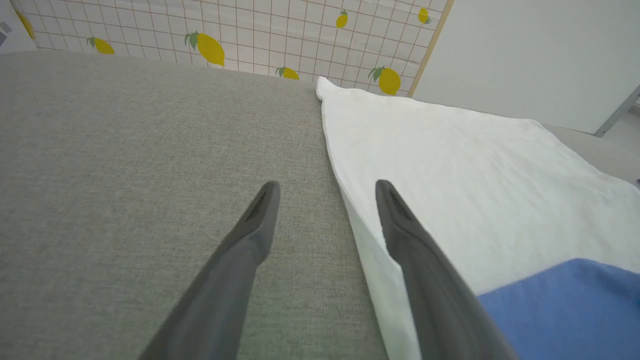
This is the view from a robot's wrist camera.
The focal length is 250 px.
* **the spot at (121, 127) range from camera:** 19 cm
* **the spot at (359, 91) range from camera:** 32 cm
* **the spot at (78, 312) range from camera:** 10 cm
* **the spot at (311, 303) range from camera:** 12 cm
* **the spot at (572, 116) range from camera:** 114 cm
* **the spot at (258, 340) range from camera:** 11 cm
